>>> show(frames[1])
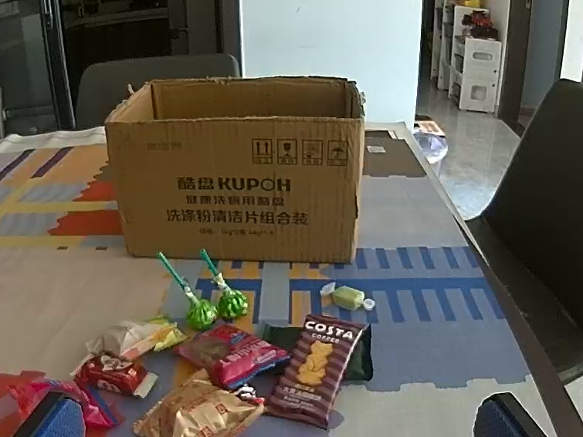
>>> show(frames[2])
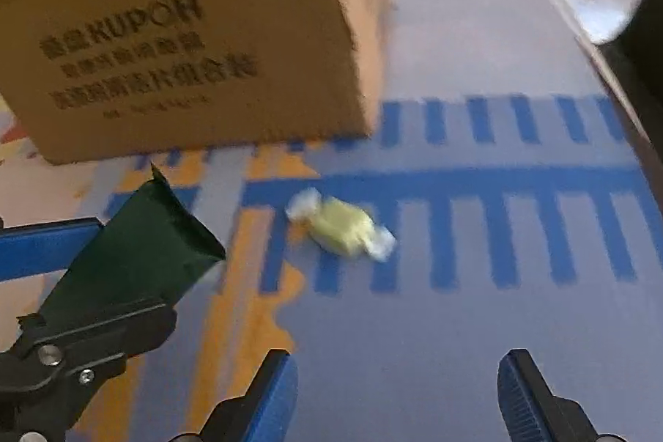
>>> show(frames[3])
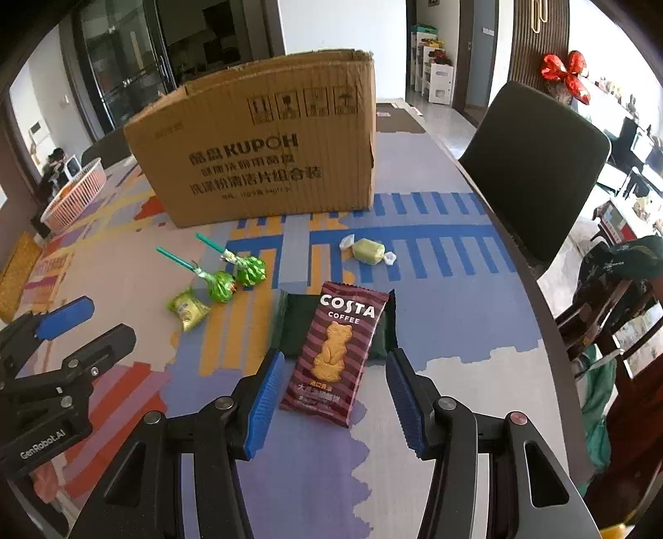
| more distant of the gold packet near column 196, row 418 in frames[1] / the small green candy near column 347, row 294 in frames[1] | the small green candy |
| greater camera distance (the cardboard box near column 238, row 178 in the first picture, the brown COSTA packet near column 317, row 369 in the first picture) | the cardboard box |
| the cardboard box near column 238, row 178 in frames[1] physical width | 23 cm |
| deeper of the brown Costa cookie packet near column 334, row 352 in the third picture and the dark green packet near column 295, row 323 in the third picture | the dark green packet |
